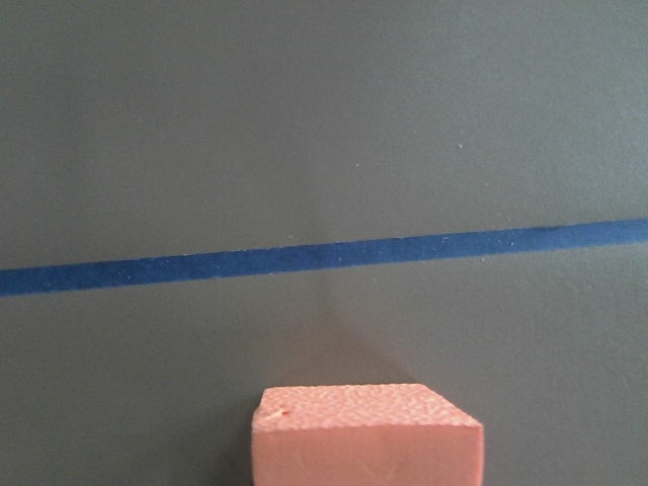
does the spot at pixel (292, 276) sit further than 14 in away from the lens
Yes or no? no
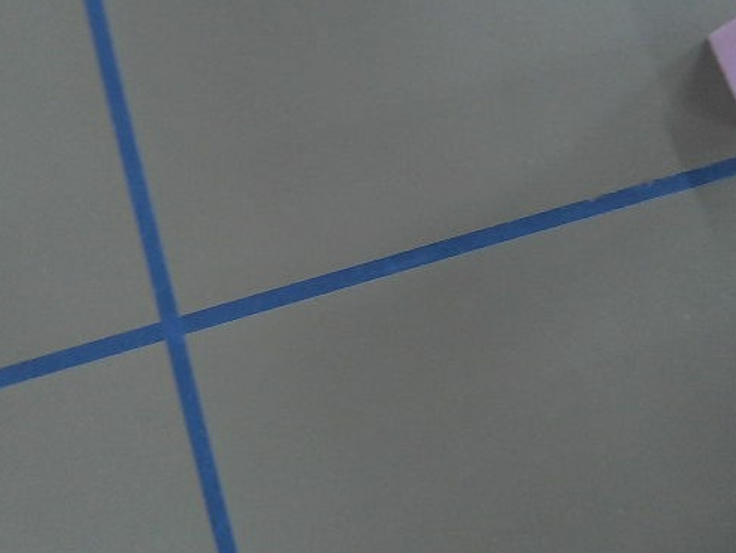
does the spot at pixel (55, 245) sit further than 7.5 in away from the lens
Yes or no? yes
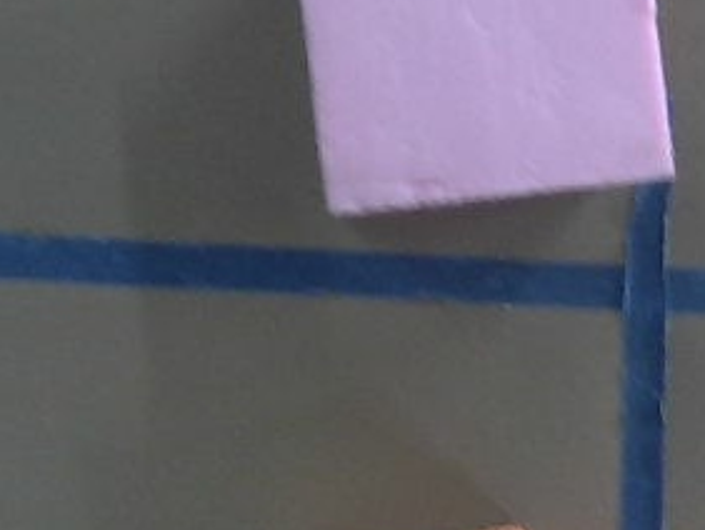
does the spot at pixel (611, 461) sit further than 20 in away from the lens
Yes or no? no
